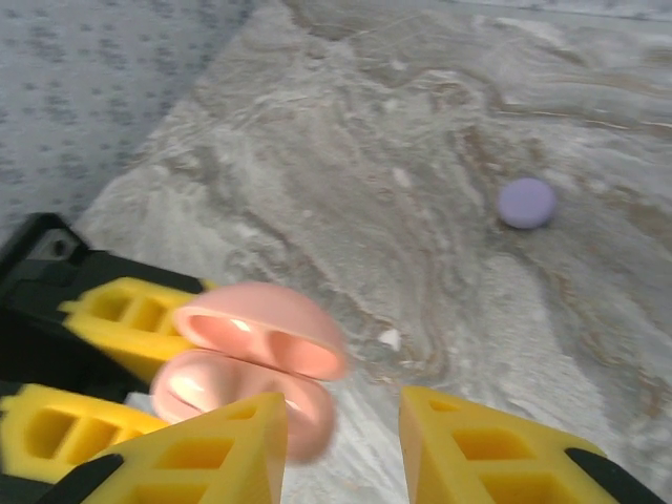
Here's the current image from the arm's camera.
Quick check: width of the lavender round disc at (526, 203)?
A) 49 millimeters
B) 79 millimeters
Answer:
A
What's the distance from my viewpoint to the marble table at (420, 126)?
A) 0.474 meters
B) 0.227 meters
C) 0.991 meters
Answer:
A
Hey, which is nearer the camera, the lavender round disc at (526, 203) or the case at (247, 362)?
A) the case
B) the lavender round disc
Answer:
A
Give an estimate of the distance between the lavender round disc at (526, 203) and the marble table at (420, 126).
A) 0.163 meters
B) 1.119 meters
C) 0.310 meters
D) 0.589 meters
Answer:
A
